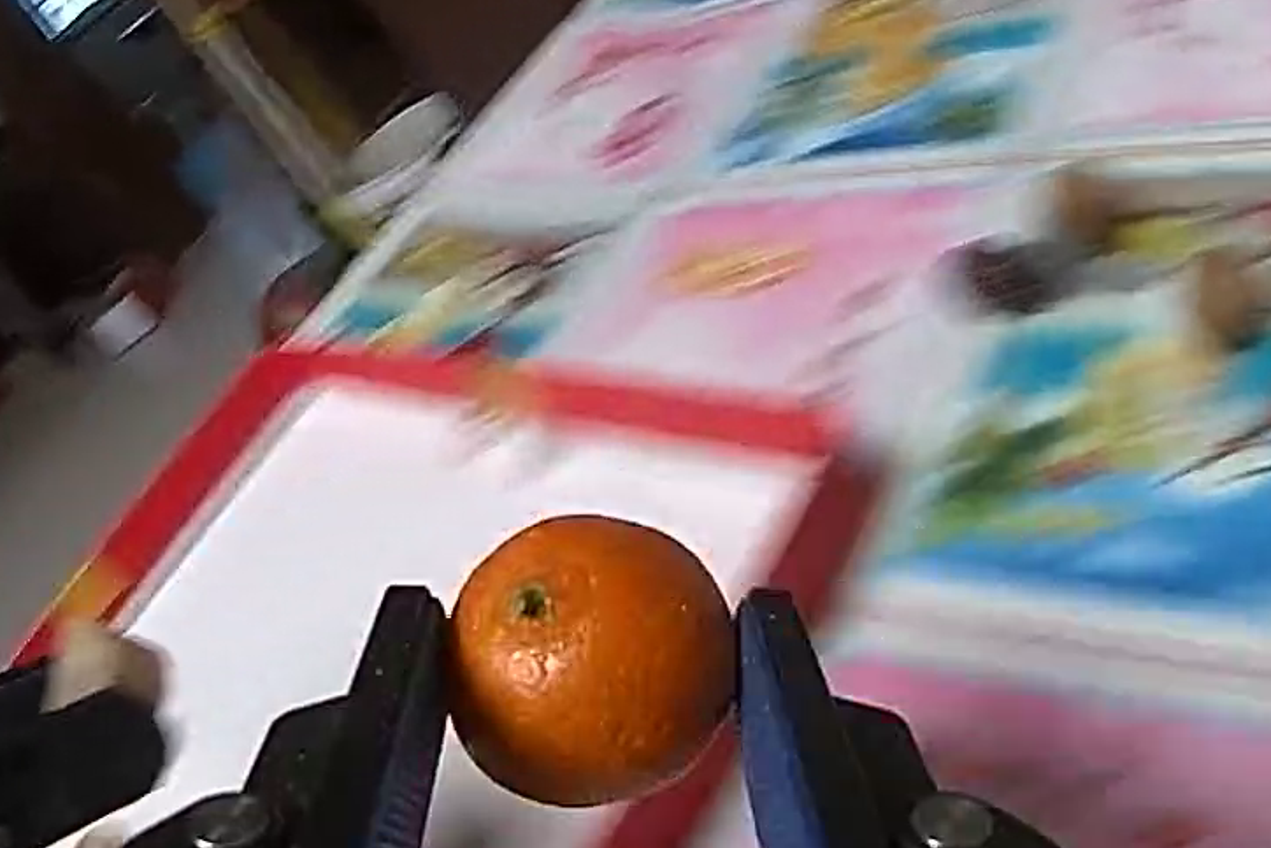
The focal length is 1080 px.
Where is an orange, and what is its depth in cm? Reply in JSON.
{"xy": [596, 652], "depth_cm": 10.6}
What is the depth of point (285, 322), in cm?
242.1
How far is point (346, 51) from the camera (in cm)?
220.1
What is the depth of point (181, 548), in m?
0.383
